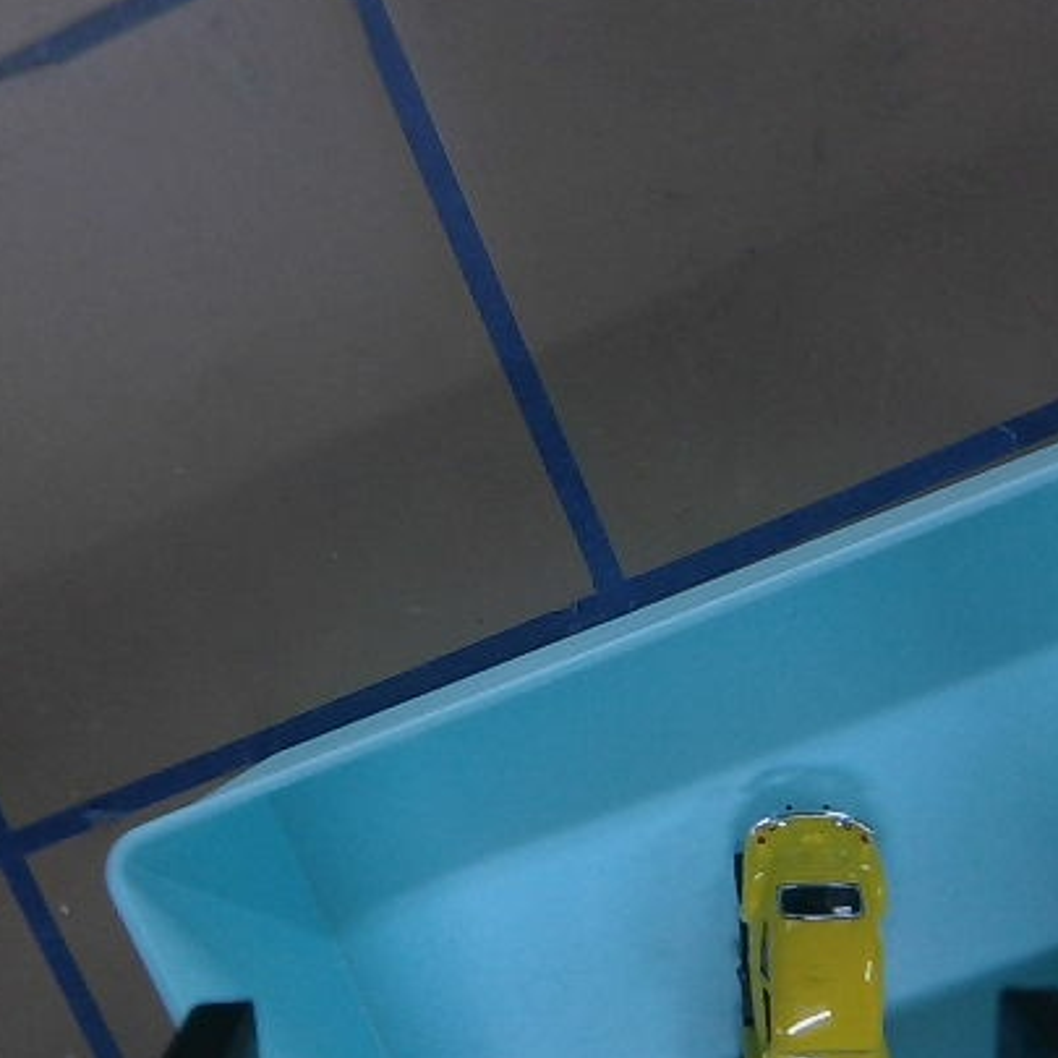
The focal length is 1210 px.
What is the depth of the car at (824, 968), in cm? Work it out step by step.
Physical size ≈ 4.4 cm
Edges: (741, 971), (882, 966)
Size in pixels = √((882 − 741)² + (971 − 966)²) = 141 px
Distance from the camera = focal length × physical size / size in pixels = 1210 × 4.4 / 141 = 37.8 cm
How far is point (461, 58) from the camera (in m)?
0.391
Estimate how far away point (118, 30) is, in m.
0.400
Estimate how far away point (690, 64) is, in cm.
38.4
